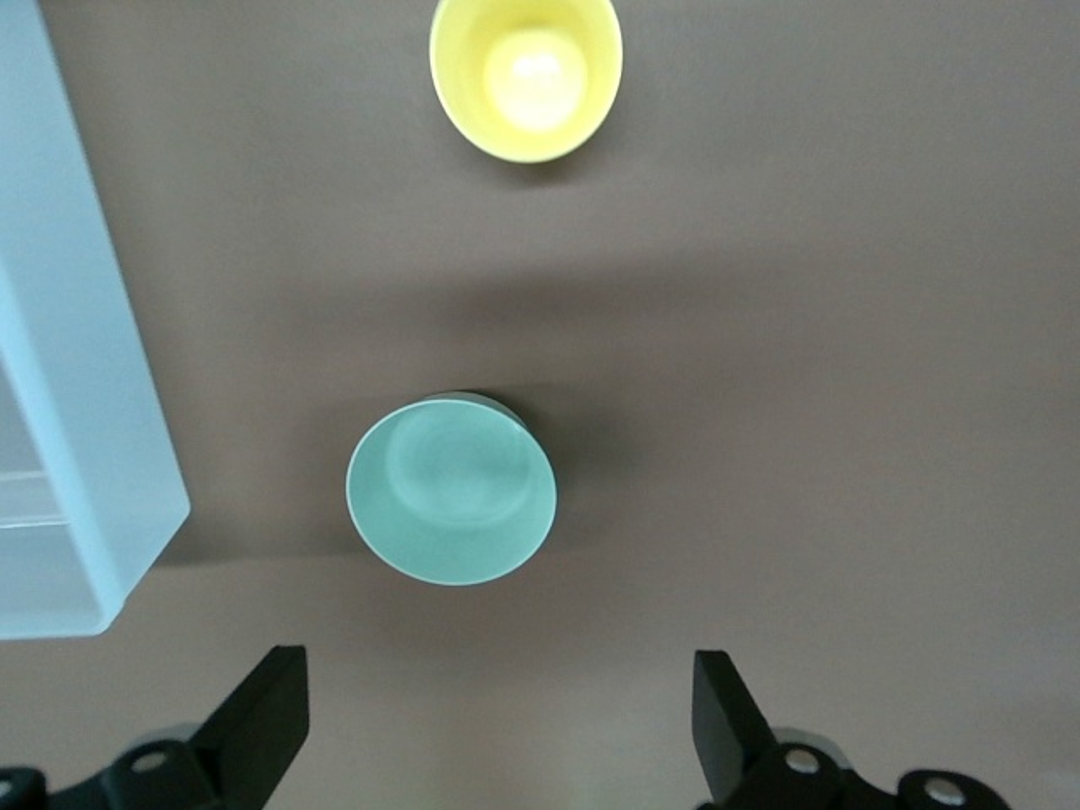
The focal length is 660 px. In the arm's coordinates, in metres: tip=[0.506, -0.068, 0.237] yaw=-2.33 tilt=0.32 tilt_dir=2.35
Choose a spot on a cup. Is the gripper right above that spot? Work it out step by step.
Cup: at (525, 76)
Spot straight below the gripper: (530, 354)
Error right in the picture ≈ 0.002 m
Error up in the picture ≈ 0.148 m
Picture right, in the arm's axes = (cos(yaw), sin(yaw)) = (cos(-2.33), sin(-2.33)) = (-0.688, -0.725)
Picture up, in the arm's axes = (-sin(yaw), cos(yaw)) = (0.725, -0.688)
Move = error right × picture right + error up × picture up = 0.002 × (-0.688, -0.725) + 0.148 × (0.725, -0.688) = (0.106, -0.103) m
Goal = tip + move = (0.506, -0.068) + (0.106, -0.103) = (0.612, -0.171) m
Distance to move = √(0.106² + (-0.103)²) = 0.148 m
Lined up (within 0.02 m)? 0.148 ≥ 0.02, so no
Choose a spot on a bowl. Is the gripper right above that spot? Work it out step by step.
Bowl: at (451, 488)
Spot straight below the gripper: (530, 354)
Error right in the picture ≈ -0.054 m
Error up in the picture ≈ -0.090 m
Picture right, in the arm's axes = (cos(yaw), sin(yaw)) = (cos(-2.33), sin(-2.33)) = (-0.688, -0.725)
Picture up, in the arm's axes = (-sin(yaw), cos(yaw)) = (0.725, -0.688)
Move = error right × picture right + error up × picture up = -0.054 × (-0.688, -0.725) + (-0.090) × (0.725, -0.688) = (-0.028, 0.101) m
Goal = tip + move = (0.506, -0.068) + (-0.028, 0.101) = (0.478, 0.033) m
Distance to move = √((-0.028)² + 0.101²) = 0.105 m
Lined up (within 0.02 m)? 0.105 ≥ 0.02, so no
